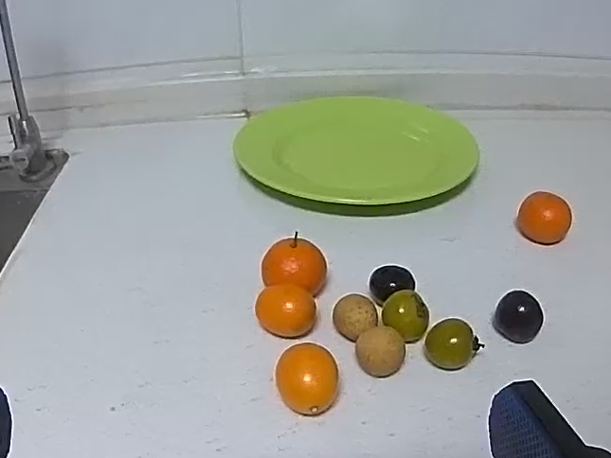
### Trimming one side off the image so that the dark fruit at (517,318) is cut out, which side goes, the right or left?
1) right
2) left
1) right

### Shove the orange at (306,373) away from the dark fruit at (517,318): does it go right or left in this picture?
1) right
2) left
2) left

